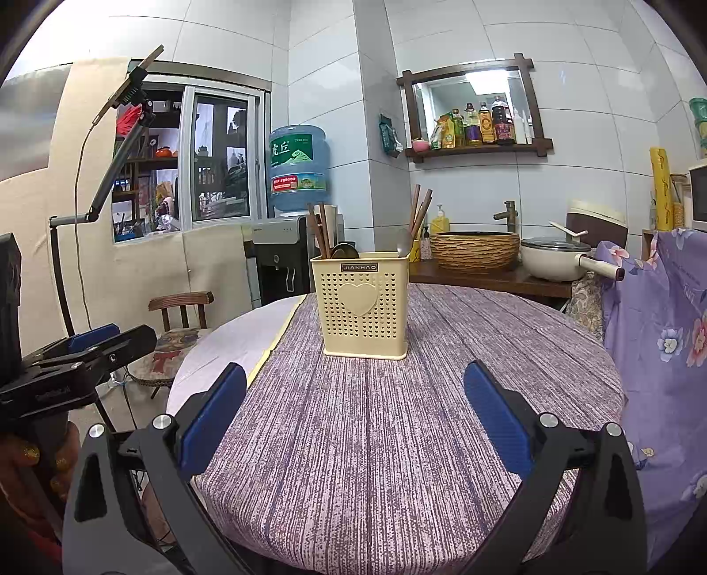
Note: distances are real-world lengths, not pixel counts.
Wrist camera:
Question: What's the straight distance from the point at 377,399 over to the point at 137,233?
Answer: 1145 millimeters

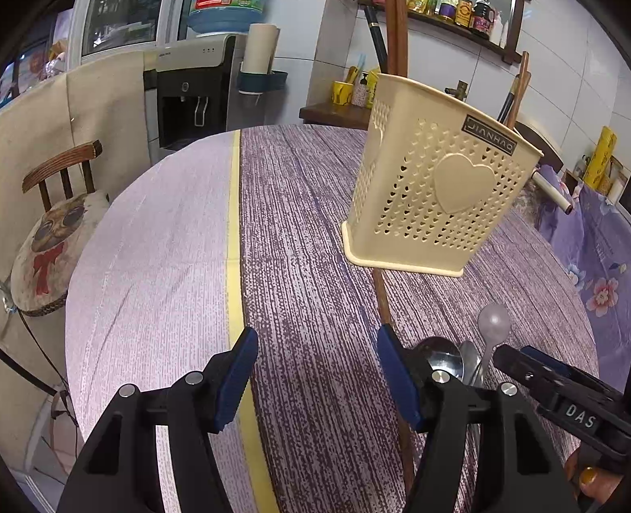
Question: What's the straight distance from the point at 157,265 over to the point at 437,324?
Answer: 237 millimeters

